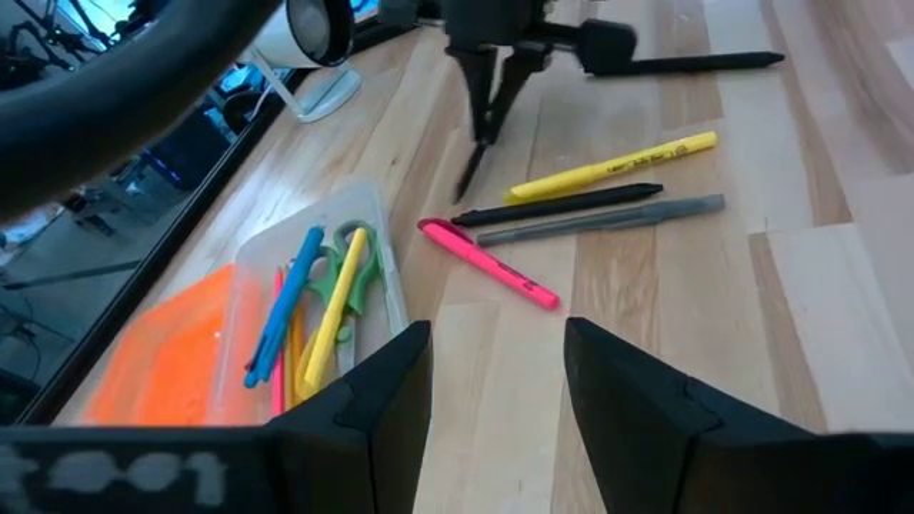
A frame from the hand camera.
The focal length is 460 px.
<question>Suppose the left side of the image were blacked out. Would the grey pen at pixel (614, 219) be hidden?</question>
<answer>No</answer>
<question>From the wrist camera's view, on which side of the gripper, right or left, could another object sit without sharing the yellow pen at pixel (614, 167)'s side?</question>
<answer>Left</answer>
